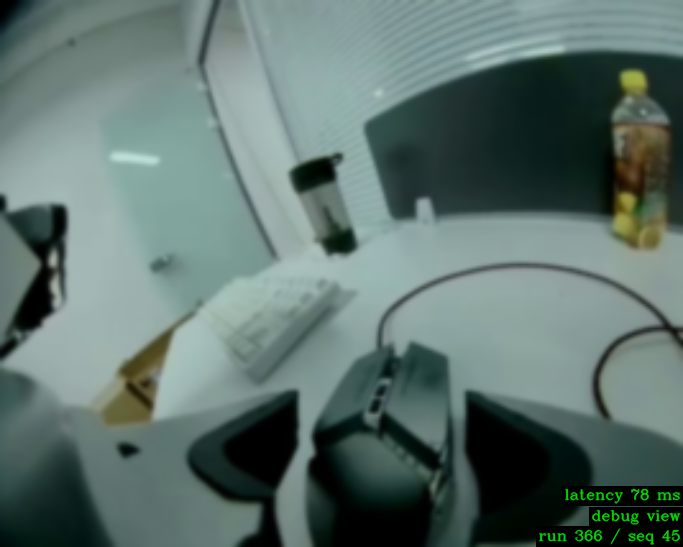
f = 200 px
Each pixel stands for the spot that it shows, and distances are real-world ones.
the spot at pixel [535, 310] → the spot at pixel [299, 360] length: 21.1 centimetres
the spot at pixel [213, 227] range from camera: 145.2 centimetres
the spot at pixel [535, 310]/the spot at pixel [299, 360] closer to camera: The spot at pixel [535, 310]
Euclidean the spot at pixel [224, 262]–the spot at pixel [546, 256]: 178.2 centimetres
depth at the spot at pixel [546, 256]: 16.2 centimetres
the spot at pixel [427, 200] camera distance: 39.4 centimetres
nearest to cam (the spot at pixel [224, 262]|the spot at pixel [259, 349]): The spot at pixel [259, 349]
